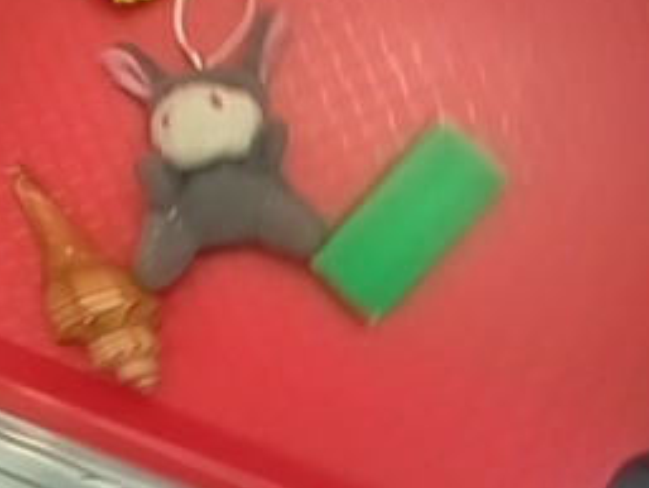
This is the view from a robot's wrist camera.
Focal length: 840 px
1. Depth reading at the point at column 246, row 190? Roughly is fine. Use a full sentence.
The point at column 246, row 190 lies at roughly 0.25 metres from the camera.
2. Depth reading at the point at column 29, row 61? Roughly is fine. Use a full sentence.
The point at column 29, row 61 lies at roughly 0.27 metres from the camera.
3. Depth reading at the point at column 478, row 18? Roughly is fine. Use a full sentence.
The point at column 478, row 18 lies at roughly 0.28 metres from the camera.
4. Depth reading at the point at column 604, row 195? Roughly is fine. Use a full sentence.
The point at column 604, row 195 lies at roughly 0.28 metres from the camera.
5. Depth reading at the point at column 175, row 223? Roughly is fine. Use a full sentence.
The point at column 175, row 223 lies at roughly 0.25 metres from the camera.
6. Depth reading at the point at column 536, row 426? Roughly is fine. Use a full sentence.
The point at column 536, row 426 lies at roughly 0.28 metres from the camera.
